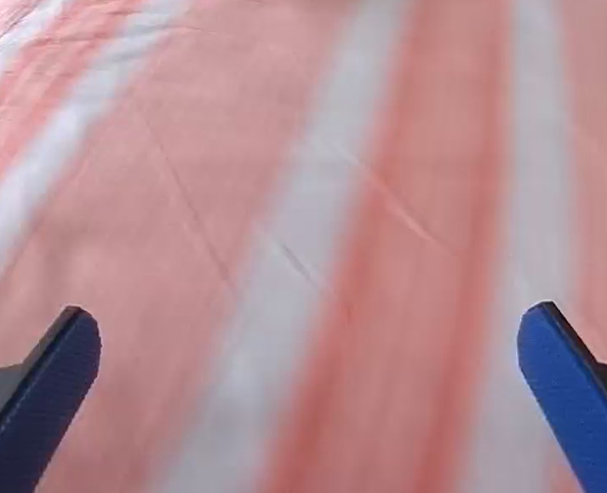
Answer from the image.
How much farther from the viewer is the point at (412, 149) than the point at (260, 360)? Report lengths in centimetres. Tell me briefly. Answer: The front-to-back separation from the point at (260, 360) back to the point at (412, 149) is 4.0 cm.
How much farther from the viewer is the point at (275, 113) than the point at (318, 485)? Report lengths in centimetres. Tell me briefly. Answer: The front-to-back separation from the point at (318, 485) back to the point at (275, 113) is 7.4 cm.
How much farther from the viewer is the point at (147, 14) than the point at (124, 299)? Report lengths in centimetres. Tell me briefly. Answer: The front-to-back separation from the point at (124, 299) back to the point at (147, 14) is 8.7 cm.
